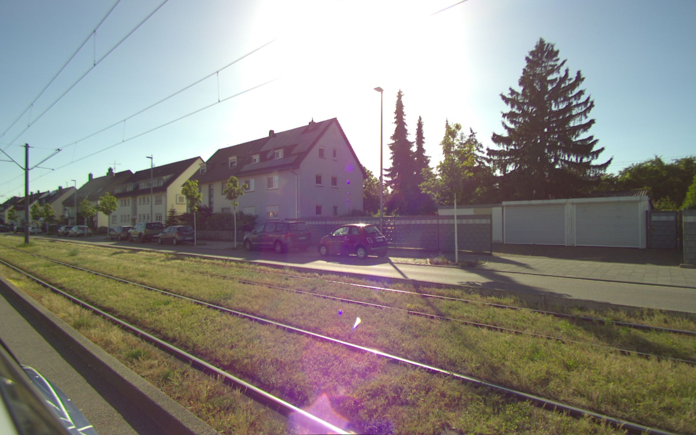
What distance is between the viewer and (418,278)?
1010 cm

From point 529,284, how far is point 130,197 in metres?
63.1

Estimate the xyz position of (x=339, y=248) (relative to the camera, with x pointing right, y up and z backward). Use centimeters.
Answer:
(-15, -141, -1630)

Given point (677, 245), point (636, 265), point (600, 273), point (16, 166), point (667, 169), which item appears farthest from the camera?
point (667, 169)

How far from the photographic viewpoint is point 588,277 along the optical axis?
1025 cm

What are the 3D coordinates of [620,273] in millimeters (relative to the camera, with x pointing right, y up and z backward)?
(8443, -1677, -11003)

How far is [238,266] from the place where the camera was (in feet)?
42.3

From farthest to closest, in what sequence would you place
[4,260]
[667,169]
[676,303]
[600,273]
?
[667,169] > [4,260] > [600,273] > [676,303]

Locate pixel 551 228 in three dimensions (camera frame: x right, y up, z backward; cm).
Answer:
(1054, -60, -1820)

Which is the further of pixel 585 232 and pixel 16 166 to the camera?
pixel 16 166

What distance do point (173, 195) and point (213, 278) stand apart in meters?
46.6

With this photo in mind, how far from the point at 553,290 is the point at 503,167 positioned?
1244 inches

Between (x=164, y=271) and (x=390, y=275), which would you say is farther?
(x=164, y=271)

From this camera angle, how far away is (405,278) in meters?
10.3

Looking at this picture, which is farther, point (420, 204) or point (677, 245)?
point (420, 204)

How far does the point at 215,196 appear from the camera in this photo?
42.6 metres

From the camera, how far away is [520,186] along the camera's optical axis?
3154cm

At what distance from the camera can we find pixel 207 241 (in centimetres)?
3188

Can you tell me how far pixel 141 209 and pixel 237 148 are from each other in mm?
21810

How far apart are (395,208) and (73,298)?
27520mm

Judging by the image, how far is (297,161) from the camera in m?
33.4

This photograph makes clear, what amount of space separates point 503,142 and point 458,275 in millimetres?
29068

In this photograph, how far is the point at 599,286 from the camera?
9.01 m
